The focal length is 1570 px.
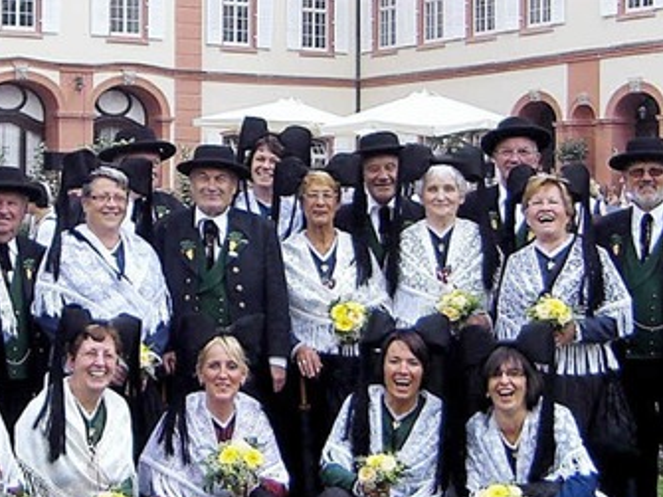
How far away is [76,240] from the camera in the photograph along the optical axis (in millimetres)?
7351

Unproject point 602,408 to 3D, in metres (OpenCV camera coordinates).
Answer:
(1.30, 0.77, 7.50)

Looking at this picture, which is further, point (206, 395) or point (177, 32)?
point (177, 32)

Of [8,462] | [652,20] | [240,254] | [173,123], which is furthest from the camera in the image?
[173,123]

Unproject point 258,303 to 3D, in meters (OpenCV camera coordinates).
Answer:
(-0.36, 0.27, 7.66)

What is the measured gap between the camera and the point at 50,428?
21.4 feet

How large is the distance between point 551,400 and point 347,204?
1727 millimetres

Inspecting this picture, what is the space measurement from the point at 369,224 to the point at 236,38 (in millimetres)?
27669

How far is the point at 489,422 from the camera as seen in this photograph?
23.1 ft

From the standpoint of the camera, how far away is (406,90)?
3496 cm

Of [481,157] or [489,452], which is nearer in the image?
[489,452]

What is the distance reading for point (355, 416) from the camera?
7.10 m

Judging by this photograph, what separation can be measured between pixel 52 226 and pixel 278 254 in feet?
6.45

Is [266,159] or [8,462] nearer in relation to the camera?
[8,462]

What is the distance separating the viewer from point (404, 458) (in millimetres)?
7040

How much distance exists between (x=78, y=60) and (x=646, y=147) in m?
26.3

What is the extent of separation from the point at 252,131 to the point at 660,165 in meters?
2.40

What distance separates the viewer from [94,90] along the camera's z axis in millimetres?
33035

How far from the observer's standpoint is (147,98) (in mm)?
34073

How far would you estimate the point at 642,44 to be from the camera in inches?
1145

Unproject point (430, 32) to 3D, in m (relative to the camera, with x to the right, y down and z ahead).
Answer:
(2.18, -4.75, 34.53)

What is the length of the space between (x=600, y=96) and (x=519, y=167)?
22128 mm

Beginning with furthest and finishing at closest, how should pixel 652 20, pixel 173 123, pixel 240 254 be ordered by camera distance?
pixel 173 123, pixel 652 20, pixel 240 254
